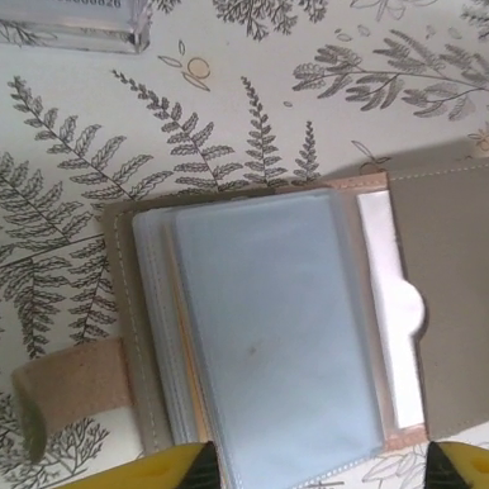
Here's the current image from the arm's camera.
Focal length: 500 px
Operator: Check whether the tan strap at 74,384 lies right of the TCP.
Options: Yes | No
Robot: No
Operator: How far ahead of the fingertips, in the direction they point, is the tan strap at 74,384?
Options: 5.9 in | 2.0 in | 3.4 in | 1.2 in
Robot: 2.0 in
